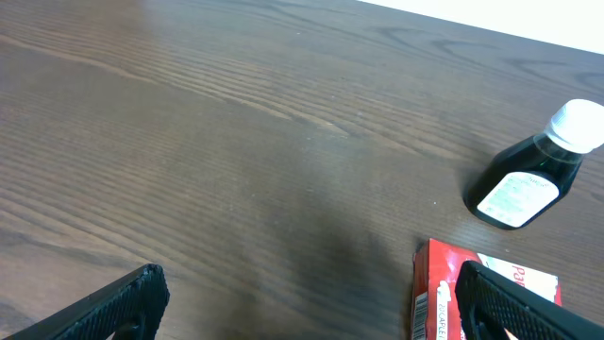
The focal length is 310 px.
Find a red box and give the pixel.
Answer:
(444, 271)

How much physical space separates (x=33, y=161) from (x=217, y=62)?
21.1cm

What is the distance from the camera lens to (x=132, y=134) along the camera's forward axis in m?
0.29

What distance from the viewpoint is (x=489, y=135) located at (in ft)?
1.10

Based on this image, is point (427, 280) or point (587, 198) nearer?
point (427, 280)

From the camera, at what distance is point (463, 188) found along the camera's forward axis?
0.933ft

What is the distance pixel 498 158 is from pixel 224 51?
330 millimetres

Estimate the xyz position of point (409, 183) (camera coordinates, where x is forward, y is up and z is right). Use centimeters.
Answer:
(28.1, -1.2, 9.7)

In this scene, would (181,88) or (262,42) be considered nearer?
(181,88)

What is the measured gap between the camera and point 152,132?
29.1cm

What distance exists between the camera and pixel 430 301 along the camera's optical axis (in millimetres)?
186

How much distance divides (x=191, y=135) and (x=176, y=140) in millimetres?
14

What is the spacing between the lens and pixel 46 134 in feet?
0.91

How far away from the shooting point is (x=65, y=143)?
0.27 m

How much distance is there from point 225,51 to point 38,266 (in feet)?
0.98

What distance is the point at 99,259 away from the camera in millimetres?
211

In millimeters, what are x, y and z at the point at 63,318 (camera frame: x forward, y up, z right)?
(63, -31, -50)

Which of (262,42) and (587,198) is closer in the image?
(587,198)
